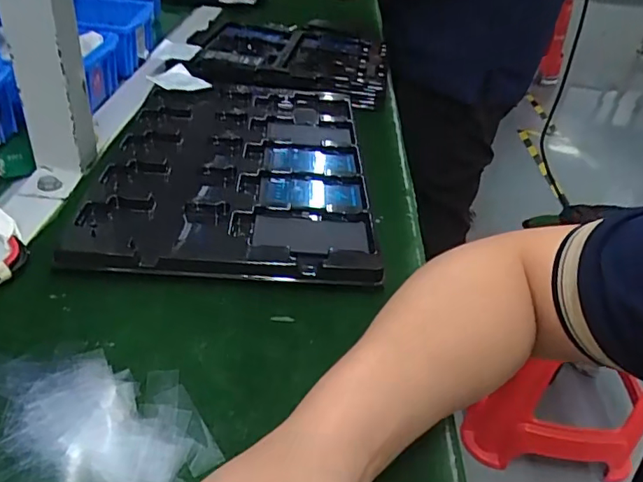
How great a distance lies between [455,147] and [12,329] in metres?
0.67

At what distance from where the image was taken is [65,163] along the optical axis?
455mm

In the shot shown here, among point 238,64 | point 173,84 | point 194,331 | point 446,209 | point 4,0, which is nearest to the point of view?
point 194,331

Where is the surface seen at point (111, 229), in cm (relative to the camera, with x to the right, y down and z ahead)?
(-15.4, -0.9, 38.9)

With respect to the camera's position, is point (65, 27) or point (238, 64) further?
point (238, 64)

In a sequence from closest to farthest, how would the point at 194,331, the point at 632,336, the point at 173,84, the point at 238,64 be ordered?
the point at 632,336, the point at 194,331, the point at 173,84, the point at 238,64

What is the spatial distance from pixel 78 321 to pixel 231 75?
0.40 meters

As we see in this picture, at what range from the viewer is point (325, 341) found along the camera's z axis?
0.35 meters

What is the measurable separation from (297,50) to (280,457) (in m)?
0.64

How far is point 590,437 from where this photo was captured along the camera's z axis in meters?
1.01

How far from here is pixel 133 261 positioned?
14.10 inches

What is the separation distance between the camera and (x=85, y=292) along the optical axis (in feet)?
1.16

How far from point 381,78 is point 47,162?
17.33 inches

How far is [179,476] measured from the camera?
26.1 centimetres

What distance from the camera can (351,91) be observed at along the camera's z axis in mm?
636

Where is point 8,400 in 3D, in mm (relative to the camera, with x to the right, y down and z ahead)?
(-168, 86, 284)

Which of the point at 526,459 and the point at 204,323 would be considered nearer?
the point at 204,323

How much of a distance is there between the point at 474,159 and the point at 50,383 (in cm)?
70.6

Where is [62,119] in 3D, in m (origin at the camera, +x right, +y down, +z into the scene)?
(-0.210, -0.099, 0.433)

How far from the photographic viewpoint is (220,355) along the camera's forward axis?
0.33m

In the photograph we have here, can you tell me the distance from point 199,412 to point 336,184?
24.3cm

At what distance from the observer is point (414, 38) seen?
74.1 cm

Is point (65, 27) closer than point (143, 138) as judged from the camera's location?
Yes
